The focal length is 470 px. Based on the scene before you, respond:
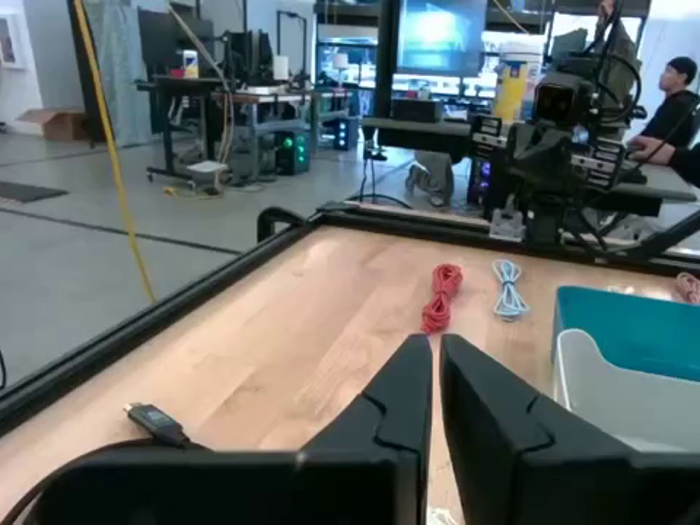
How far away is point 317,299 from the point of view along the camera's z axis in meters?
0.558

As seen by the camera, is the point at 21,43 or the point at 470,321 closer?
the point at 470,321

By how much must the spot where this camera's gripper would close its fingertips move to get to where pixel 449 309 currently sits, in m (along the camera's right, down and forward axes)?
(0.095, 0.033, 0.421)

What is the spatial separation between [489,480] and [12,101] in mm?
6854

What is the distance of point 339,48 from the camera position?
4630 millimetres

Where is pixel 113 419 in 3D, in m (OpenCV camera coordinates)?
(-0.173, 0.115, 0.358)

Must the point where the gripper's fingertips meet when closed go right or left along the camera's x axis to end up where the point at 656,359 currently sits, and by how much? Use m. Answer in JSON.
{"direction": "right", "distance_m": 0.275}

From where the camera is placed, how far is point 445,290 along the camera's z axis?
563 mm

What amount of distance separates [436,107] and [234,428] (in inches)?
39.76

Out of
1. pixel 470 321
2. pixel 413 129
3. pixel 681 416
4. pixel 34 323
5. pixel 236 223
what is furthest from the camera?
pixel 236 223

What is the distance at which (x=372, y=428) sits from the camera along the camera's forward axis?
0.064 meters

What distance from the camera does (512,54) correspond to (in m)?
1.181

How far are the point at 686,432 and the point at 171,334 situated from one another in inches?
17.75

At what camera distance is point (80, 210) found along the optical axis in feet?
12.120

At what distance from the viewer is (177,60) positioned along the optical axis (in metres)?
4.411

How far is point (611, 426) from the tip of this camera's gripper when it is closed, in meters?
0.317

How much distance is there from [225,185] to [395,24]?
3660 mm

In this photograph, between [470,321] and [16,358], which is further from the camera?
[16,358]

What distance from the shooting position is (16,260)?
2.879 metres

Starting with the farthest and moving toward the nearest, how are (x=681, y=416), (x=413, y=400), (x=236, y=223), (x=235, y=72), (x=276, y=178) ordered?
(x=276, y=178) > (x=235, y=72) > (x=236, y=223) > (x=681, y=416) > (x=413, y=400)

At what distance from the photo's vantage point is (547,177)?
0.518 meters

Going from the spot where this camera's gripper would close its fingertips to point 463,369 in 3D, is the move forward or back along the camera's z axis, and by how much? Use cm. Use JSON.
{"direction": "back", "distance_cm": 2.4}

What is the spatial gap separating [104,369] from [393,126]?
3.084ft

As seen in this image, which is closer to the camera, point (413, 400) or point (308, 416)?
point (413, 400)

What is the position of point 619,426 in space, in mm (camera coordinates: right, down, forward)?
(206, 126, 344)

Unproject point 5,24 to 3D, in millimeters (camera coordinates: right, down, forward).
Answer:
(-3573, -2480, 5214)

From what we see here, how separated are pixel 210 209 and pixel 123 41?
2153 millimetres
